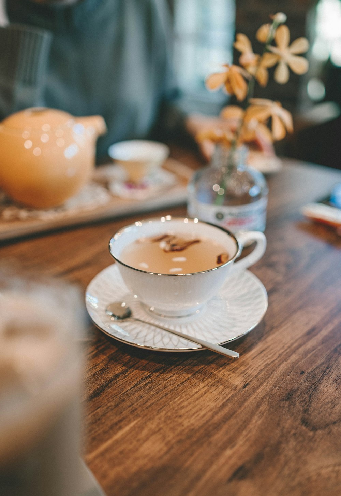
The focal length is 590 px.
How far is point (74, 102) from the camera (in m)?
1.098
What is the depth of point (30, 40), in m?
0.805
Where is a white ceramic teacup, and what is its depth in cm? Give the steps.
Pixel: (182, 284)
Edge pixels: (121, 273), (263, 251)
Apparent size = sqrt((263 - 121)^2 + (273 - 251)^2) = 144 px
True size: about 11.5 cm
Depth = focal length * true size / apparent size = 590 * 11.5 / 144 = 47.1 cm
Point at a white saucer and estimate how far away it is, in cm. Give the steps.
Pixel: (205, 326)
Edge pixels: (88, 311), (263, 313)
Apparent size = sqrt((263 - 88)^2 + (313 - 311)^2) = 175 px
True size: about 14.4 cm
Depth = focal length * true size / apparent size = 590 * 14.4 / 175 = 48.5 cm
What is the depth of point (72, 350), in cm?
27.5
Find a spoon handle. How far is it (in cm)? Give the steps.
Pixel: (196, 340)
Edge pixels: (130, 317), (238, 356)
Apparent size = sqrt((238 - 130)^2 + (356 - 317)^2) = 115 px
True size: about 8.5 cm
Depth = focal length * true size / apparent size = 590 * 8.5 / 115 = 43.6 cm
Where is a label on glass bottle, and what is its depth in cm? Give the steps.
Pixel: (232, 215)
Edge pixels: (188, 211), (265, 218)
Apparent size = sqrt((265 - 188)^2 + (218 - 211)^2) = 77 px
True size: about 8.2 cm
Depth = focal length * true size / apparent size = 590 * 8.2 / 77 = 62.8 cm
